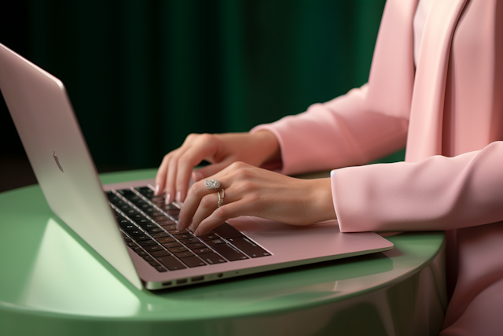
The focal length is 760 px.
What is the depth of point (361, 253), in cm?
79.8
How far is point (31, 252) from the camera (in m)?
0.84
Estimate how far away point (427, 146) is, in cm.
95.9
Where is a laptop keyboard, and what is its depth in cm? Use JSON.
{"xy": [171, 241], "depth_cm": 81.7}
